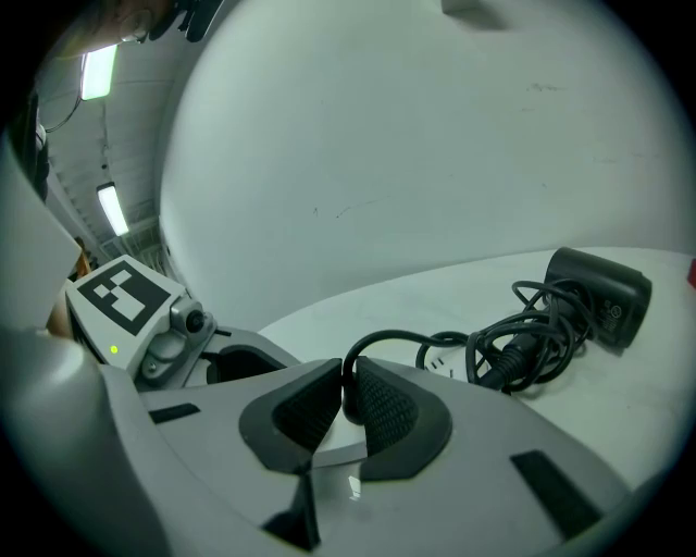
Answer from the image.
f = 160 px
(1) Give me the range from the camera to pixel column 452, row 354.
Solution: 15.2 centimeters
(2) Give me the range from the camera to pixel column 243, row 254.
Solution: 66.7 centimeters
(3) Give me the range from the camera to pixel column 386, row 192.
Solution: 31.7 centimeters
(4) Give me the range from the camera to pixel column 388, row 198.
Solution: 32.2 centimeters
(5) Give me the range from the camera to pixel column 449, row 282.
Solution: 27.2 centimeters
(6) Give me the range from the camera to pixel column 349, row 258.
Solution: 43.5 centimeters
